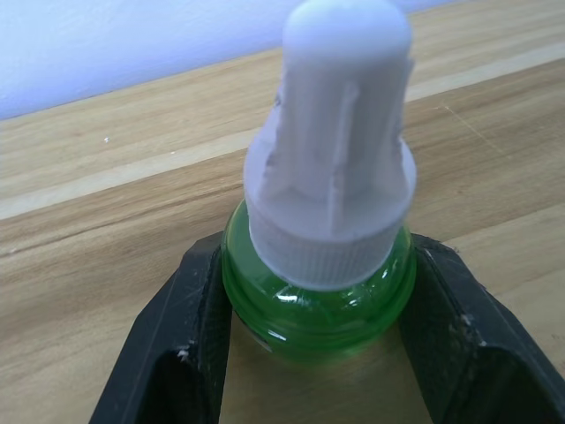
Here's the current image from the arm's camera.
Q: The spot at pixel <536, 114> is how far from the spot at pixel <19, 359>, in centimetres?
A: 18.5 centimetres
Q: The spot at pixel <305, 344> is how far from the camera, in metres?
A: 0.066 metres
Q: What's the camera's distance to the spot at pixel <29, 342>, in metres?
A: 0.091 metres
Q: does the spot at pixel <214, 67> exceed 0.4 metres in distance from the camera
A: No
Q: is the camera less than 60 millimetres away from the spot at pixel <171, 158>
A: No
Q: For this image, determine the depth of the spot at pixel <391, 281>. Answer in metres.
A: 0.069 metres
